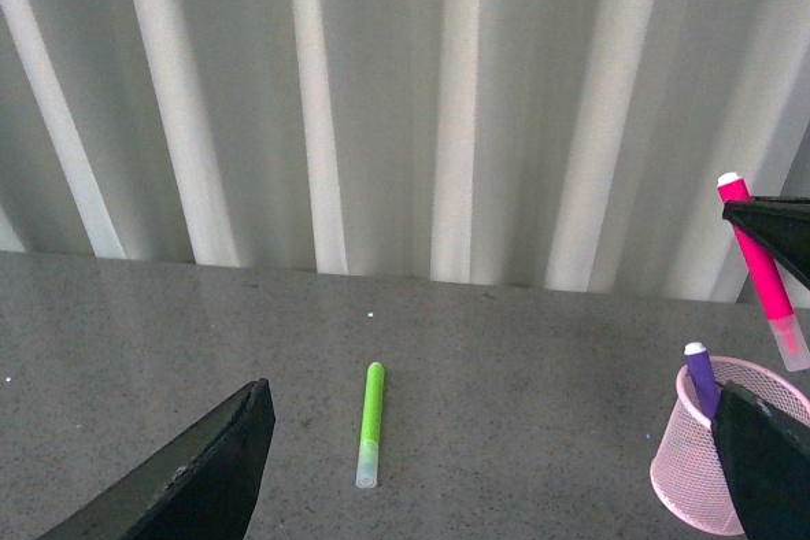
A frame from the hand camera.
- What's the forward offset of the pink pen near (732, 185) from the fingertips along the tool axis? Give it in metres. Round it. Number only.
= 0.21
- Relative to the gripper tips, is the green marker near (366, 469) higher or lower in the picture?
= Lower
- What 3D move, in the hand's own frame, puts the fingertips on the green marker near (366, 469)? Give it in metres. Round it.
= left by 0.06, down by 0.26, forward by 0.22
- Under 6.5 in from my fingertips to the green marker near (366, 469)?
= No
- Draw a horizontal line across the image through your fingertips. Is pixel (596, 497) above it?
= No
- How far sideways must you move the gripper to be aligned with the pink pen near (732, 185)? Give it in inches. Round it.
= right by 6
